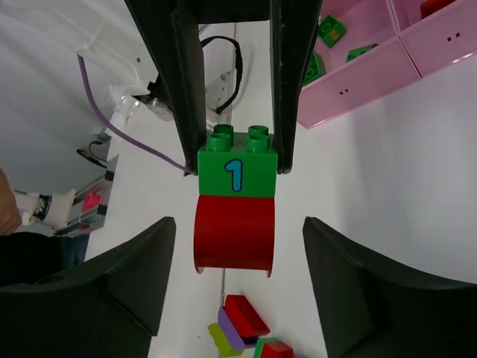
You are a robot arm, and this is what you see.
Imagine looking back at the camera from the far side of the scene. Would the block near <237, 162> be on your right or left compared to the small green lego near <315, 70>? Right
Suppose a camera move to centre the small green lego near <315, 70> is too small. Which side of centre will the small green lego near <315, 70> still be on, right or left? Right
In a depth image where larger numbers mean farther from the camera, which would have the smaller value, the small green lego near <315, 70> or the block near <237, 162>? The block
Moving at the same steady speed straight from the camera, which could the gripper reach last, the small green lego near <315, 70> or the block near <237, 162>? The small green lego
